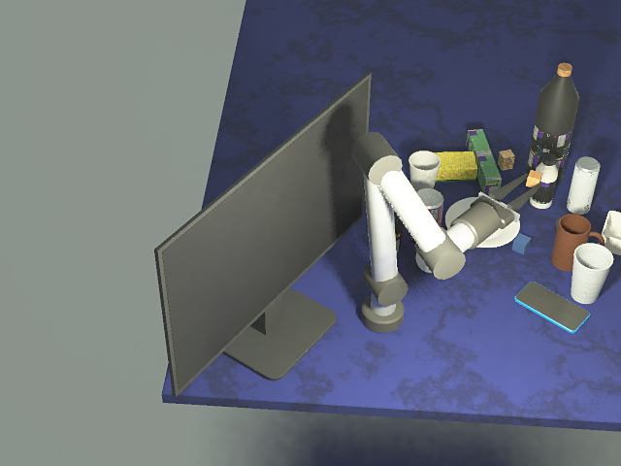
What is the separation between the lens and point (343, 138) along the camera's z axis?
7.068ft

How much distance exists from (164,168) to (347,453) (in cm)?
140.8

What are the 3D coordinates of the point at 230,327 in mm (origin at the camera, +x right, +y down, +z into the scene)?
(-150, 177, 2098)

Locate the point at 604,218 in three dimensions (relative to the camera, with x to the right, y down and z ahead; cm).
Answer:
(66.8, -3.2, 253.5)

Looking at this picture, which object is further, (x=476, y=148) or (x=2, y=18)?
(x=2, y=18)

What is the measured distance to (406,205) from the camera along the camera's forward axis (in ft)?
6.55

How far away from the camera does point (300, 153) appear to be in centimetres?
203.5

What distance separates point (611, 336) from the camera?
228.0 cm

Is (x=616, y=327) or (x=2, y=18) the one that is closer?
(x=616, y=327)

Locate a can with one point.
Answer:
[582, 185]

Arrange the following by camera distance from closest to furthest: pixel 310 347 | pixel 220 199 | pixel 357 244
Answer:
1. pixel 220 199
2. pixel 310 347
3. pixel 357 244

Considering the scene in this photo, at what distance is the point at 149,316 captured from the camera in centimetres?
357.4

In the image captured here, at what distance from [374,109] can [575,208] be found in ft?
1.93

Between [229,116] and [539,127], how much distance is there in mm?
776

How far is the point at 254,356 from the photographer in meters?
2.22

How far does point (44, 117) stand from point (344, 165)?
2395 millimetres

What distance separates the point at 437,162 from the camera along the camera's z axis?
256.4 cm

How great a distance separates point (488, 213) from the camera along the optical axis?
2.09 meters

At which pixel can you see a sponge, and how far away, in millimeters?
(457, 167), 2599 millimeters
